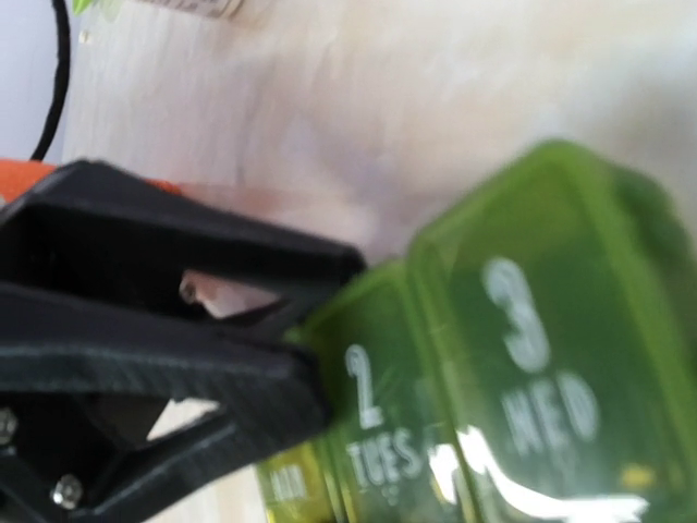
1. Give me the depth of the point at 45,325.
8.2 cm
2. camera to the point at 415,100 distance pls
11.0 cm
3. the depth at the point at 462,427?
6.7 cm
